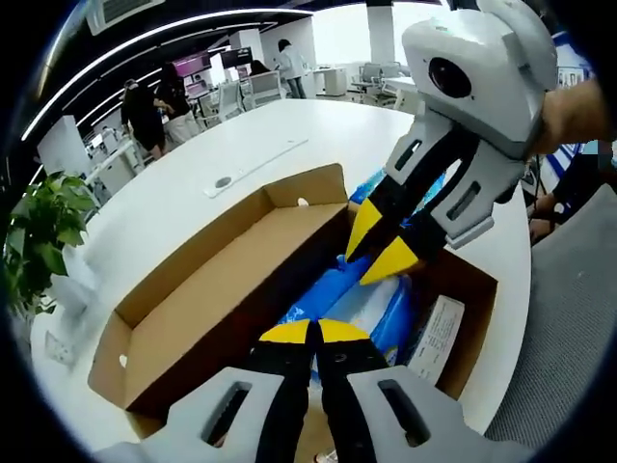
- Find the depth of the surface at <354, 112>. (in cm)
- 66.4 centimetres
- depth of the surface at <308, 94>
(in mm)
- 3562 millimetres
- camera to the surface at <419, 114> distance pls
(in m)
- 0.110 metres
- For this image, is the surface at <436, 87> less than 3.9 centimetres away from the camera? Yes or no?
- no
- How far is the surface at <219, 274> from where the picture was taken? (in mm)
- 186 millimetres
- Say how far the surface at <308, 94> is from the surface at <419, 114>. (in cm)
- 441.6 centimetres
